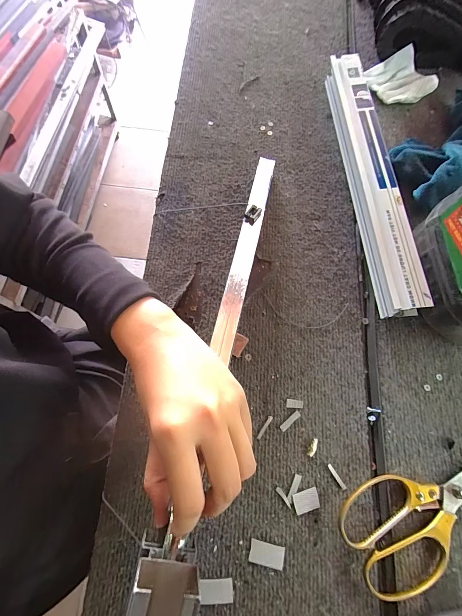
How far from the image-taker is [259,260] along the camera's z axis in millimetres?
355

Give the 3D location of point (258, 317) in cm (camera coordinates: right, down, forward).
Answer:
(3.1, 1.0, 33.6)

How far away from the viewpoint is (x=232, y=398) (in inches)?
7.66

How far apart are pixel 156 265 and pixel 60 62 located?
119.5 centimetres

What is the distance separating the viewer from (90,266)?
0.255 m

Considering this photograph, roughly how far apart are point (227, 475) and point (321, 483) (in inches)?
6.27

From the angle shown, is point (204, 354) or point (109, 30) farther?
point (109, 30)

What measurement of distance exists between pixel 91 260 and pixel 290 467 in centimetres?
26.6

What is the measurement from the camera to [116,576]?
0.855 feet

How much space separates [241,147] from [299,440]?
0.366m

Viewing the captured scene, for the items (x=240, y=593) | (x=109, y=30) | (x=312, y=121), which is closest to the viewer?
(x=240, y=593)

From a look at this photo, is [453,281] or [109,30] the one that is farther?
[109,30]

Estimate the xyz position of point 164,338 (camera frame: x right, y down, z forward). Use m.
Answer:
(-0.049, 0.022, 0.220)

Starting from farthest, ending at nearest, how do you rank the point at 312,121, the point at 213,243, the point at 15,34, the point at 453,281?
the point at 15,34
the point at 312,121
the point at 213,243
the point at 453,281

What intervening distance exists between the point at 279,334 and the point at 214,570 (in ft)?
0.730

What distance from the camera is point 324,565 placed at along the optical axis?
26.8 centimetres

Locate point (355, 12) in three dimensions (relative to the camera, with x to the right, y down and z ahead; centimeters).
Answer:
(19.7, -46.8, 47.6)

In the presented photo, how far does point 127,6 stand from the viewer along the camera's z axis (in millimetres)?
1691

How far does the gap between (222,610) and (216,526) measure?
6.2cm

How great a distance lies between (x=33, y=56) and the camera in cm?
101.7

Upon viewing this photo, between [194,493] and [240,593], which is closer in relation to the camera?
[194,493]

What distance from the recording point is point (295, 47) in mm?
461

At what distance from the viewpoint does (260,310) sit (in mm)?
338
